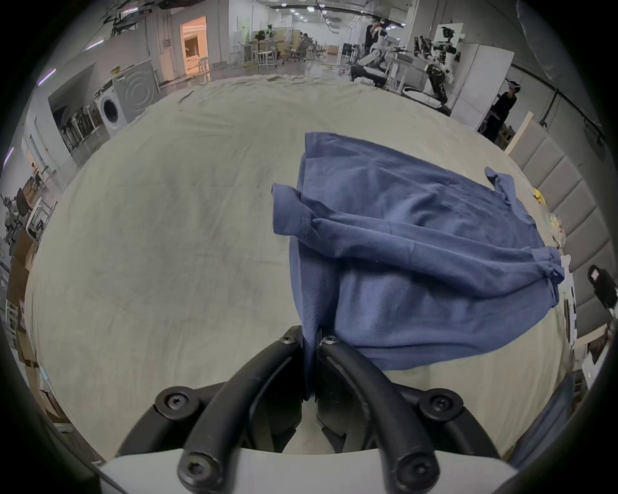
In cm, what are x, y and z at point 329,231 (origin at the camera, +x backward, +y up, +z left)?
(-13.7, 1.2, -1.5)

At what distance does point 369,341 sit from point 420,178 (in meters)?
0.21

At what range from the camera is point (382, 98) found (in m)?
0.45

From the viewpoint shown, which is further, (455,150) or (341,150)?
(455,150)

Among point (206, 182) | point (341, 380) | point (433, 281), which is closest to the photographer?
point (341, 380)

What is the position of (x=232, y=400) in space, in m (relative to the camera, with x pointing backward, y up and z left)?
(-0.044, -0.051, 0.026)

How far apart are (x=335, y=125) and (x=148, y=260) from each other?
339mm

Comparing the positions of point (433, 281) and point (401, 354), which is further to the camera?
point (433, 281)

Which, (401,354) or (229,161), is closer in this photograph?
(401,354)

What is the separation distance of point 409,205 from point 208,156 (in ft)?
0.87

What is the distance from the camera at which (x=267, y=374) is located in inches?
2.45

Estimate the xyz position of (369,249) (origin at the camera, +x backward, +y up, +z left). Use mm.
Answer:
(-137, -2, -46)

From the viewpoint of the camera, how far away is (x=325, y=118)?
0.29 m

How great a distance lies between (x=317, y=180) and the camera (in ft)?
0.61

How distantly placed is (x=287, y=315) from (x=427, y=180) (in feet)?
0.79

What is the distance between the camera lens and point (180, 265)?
13.9 cm

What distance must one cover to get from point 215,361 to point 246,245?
99mm

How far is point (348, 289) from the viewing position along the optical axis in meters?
0.14

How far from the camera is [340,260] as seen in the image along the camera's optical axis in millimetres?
142

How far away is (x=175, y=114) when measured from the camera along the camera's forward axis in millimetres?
313

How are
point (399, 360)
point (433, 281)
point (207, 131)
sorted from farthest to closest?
1. point (207, 131)
2. point (433, 281)
3. point (399, 360)

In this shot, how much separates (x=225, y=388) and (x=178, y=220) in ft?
0.57

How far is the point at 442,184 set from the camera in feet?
0.69
